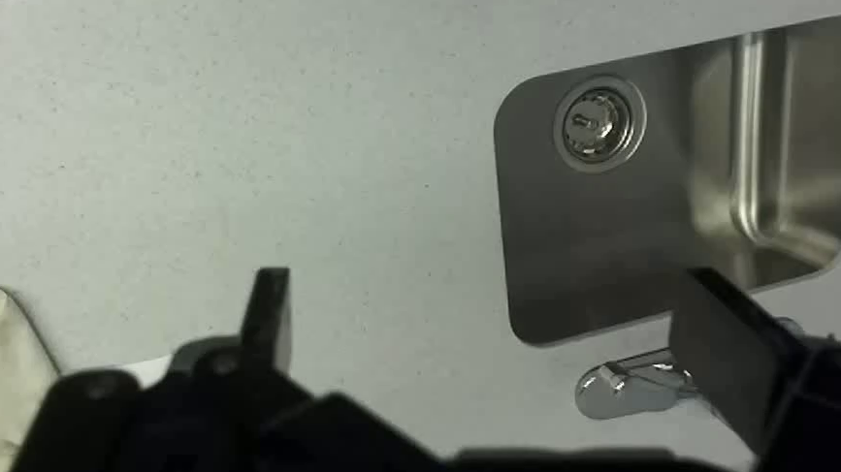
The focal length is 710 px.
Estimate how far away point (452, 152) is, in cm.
61.5
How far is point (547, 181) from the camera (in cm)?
79.8
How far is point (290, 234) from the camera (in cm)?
61.1
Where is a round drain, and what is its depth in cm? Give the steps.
Pixel: (602, 112)
Opposite edges: (599, 76), (599, 172)
Size in the image = 172 - 76 = 96 px
Real size: about 10.9 cm
Depth = focal length * real size / size in the image = 710 * 10.9 / 96 = 80.6 cm
